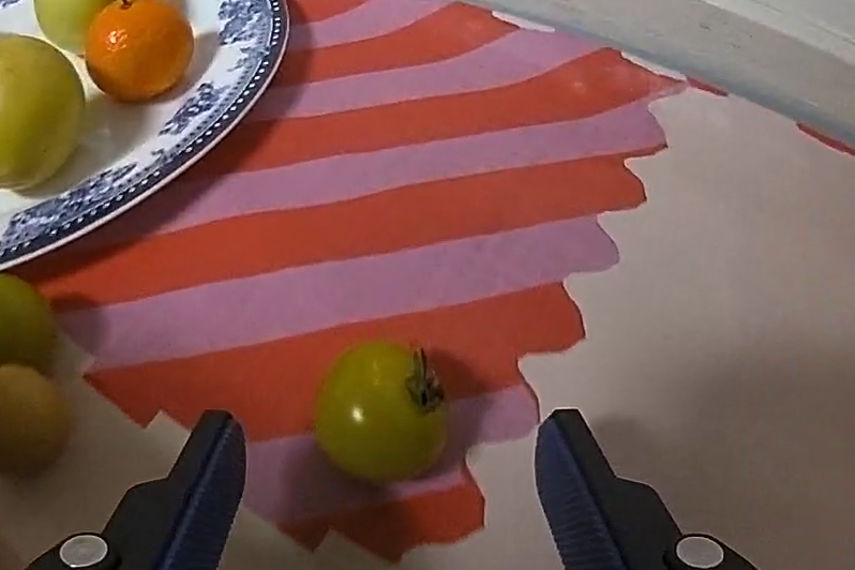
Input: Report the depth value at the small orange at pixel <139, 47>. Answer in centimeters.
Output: The z-distance from the camera to the small orange at pixel <139, 47> is 20.8 centimeters.
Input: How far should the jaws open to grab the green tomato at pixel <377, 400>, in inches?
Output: The real-world width of the green tomato at pixel <377, 400> is close to 1.0 inches.
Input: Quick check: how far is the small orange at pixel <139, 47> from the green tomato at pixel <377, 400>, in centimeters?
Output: The actual distance between the small orange at pixel <139, 47> and the green tomato at pixel <377, 400> is close to 15.3 centimeters.
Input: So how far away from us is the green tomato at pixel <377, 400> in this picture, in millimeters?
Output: Along the camera's viewing axis, the green tomato at pixel <377, 400> is 125 millimeters out.
